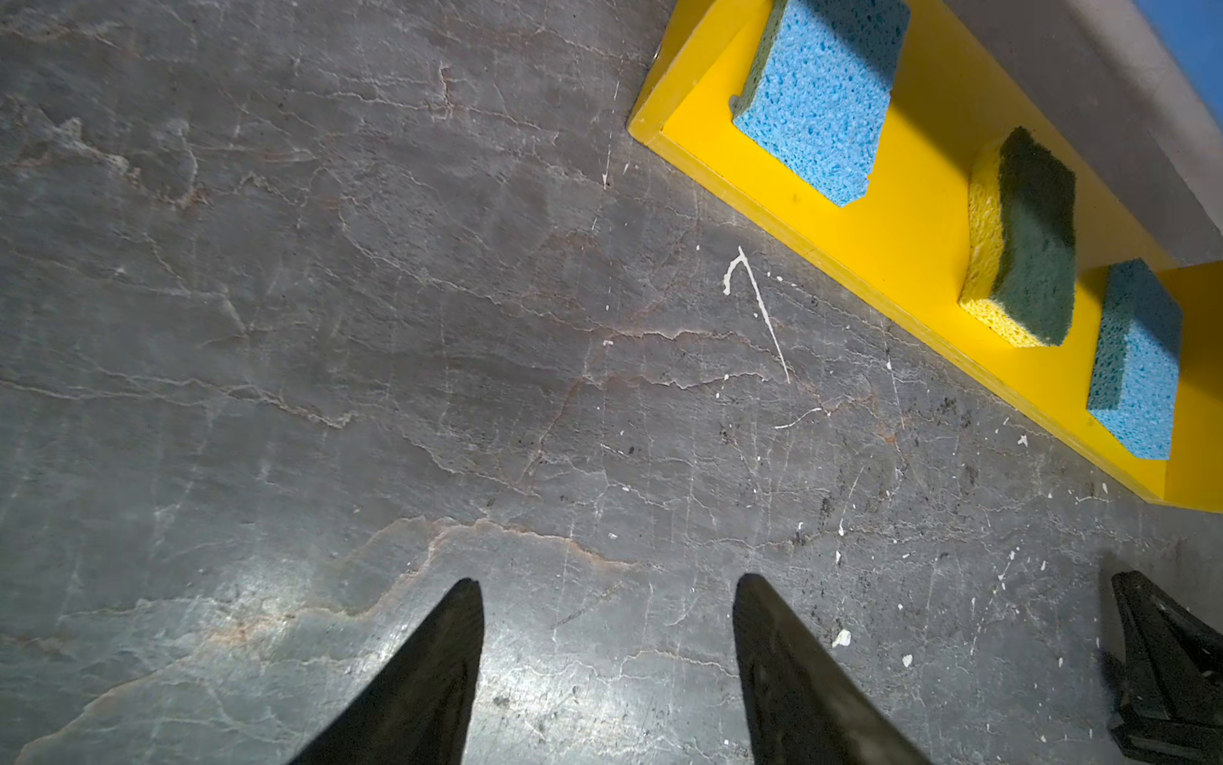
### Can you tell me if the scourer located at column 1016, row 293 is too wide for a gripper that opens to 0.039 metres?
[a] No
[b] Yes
b

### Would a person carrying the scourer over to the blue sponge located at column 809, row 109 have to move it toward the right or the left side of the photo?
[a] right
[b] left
b

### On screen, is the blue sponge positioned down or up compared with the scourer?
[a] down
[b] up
b

